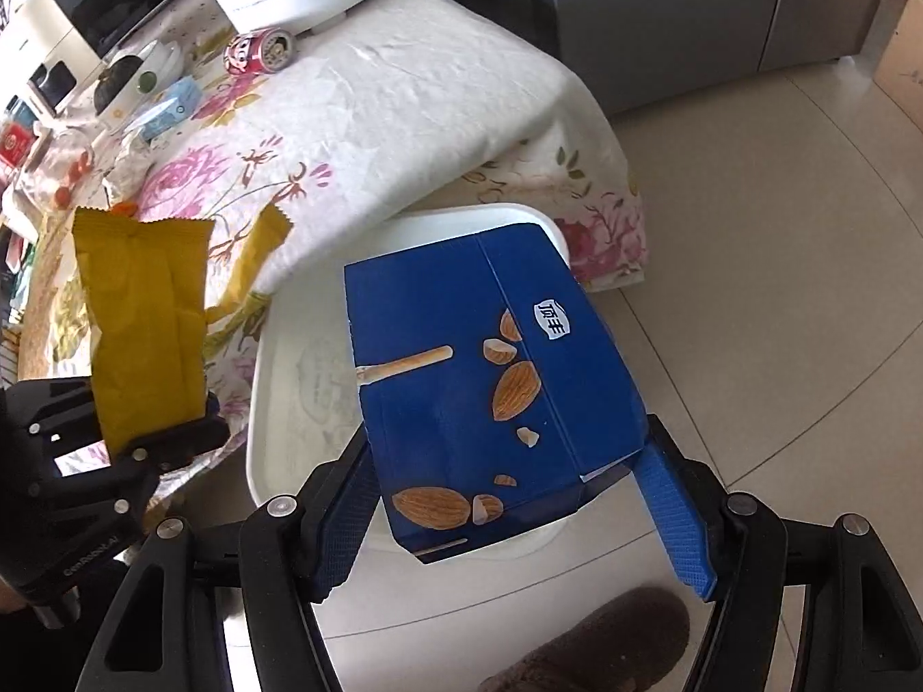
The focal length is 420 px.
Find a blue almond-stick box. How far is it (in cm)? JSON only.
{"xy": [483, 380], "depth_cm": 10.7}
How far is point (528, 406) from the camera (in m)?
0.103
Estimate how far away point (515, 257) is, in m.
0.132
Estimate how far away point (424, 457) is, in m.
0.096
